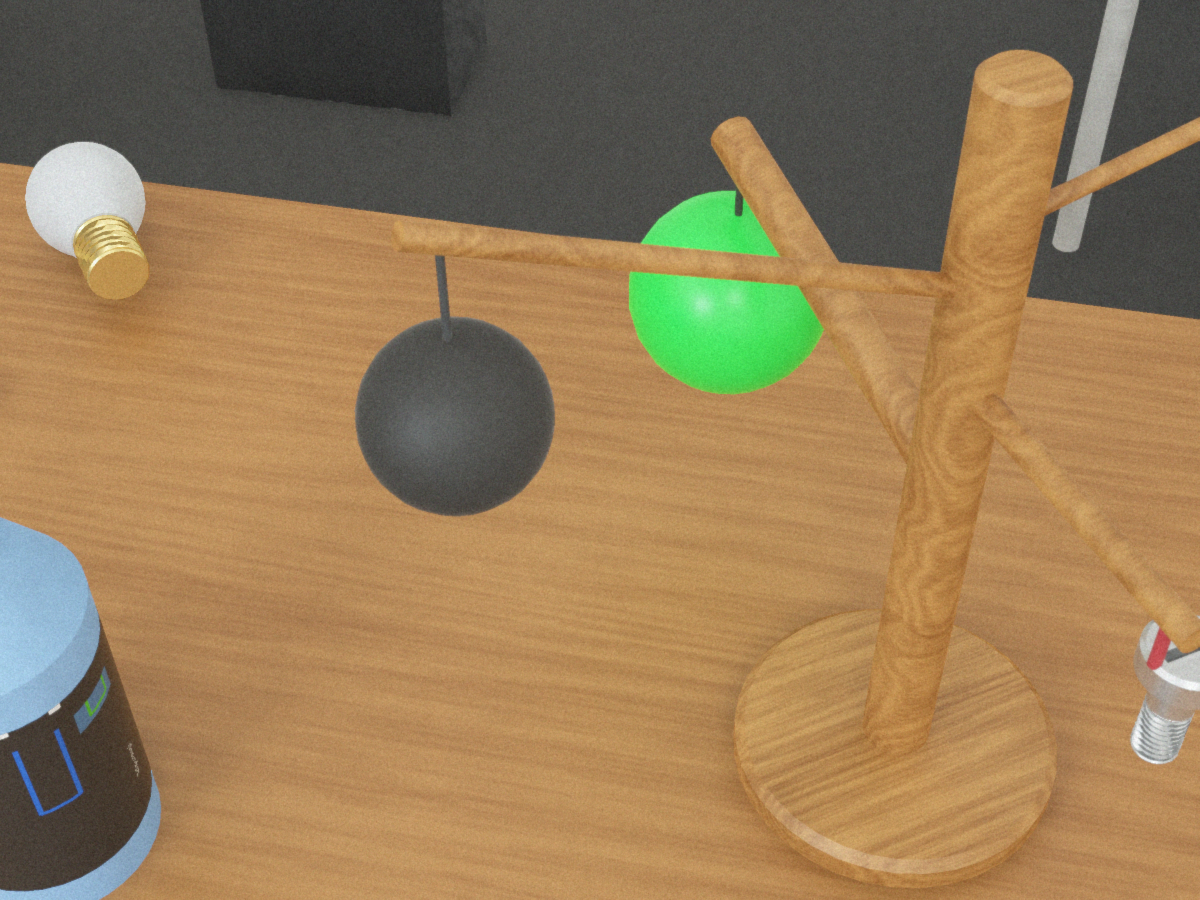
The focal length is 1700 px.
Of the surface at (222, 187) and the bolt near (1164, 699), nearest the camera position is the bolt near (1164, 699).
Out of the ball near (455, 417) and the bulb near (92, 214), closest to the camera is the ball.
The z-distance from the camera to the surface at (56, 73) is two thousand sixty-one millimetres.
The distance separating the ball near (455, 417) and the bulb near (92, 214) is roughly four hundred one millimetres.
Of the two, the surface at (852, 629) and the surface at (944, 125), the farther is the surface at (944, 125).
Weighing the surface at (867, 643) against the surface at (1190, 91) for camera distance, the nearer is the surface at (867, 643).
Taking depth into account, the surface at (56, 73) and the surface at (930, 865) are one thousand eight hundred twenty-four millimetres apart.
